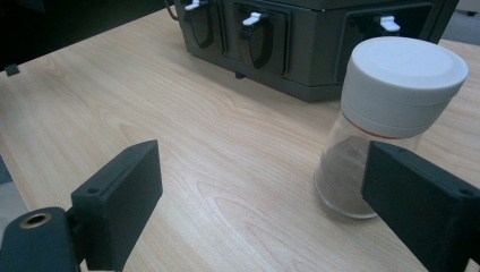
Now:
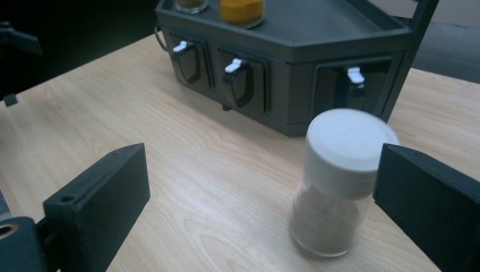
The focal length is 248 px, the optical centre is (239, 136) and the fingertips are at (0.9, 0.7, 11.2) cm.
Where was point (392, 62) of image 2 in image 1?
[431, 9]
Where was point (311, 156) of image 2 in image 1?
[357, 80]
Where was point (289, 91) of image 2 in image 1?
[313, 45]
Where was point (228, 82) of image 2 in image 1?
[245, 38]
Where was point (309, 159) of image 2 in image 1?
[351, 88]
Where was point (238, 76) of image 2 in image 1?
[256, 31]
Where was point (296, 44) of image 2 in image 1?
out of view
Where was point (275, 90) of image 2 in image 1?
[297, 46]
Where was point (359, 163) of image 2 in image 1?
[421, 81]
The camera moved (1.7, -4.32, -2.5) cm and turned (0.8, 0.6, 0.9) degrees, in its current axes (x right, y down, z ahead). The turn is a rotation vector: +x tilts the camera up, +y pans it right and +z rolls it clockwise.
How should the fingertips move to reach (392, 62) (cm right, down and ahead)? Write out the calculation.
Match in image 1: (431, 9)
Lens distortion: small
With the camera's turn undone = (431, 9) rotated by (-0.8, -0.6, -0.9) degrees = (424, 11)
Shift in y = 11 − 62 = -51 px
Pixels from centre = 11 − 136 = -125 px
Depth = (focal length × move down − pixels from centre × move ahead) / shift = (248 × (-4.32) − (-125) × (-2.5)) / (-51) = (-1071.36 − 312.5) / (-51) = -1383.86 / (-51) = 27.1 cm
Right of the camera ≈ 16.9 cm
Down from the camera ≈ -8.1 cm
Offset = (right, down, depth) − fingertips = (16.9, -8.1, 27.1) − (0.9, 0.7, 11.2) = (16.0, -8.8, 15.9) cm
Is that point where the fingertips would close? no
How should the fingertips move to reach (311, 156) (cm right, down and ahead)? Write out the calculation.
Match in image 1: (357, 80)
Lens distortion: small
With the camera's turn undone = (357, 80) rotated by (-0.8, -0.6, -0.9) degrees = (353, 82)
Shift in y = 82 − 156 = -74 px
Pixels from centre = 82 − 136 = -54 px
Depth = (focal length × move down − pixels from centre × move ahead) / shift = (248 × (-4.32) − (-54) × (-2.5)) / (-74) = (-1071.36 − 135) / (-74) = -1206.36 / (-74) = 16.3 cm
Right of the camera = (x − centre x) × depth / focal length = (311 − 239) × 16.3 / 248 = 4.7 cm
Down from the camera = (y − centre y) × depth / focal length = (156 − 136) × 16.3 / 248 = 1.3 cm
Offset = (right, down, depth) − fingertips = (4.7, 1.3, 16.3) − (0.9, 0.7, 11.2) = (3.8, 0.6, 5.1) cm
Is that point where the fingertips would close? no
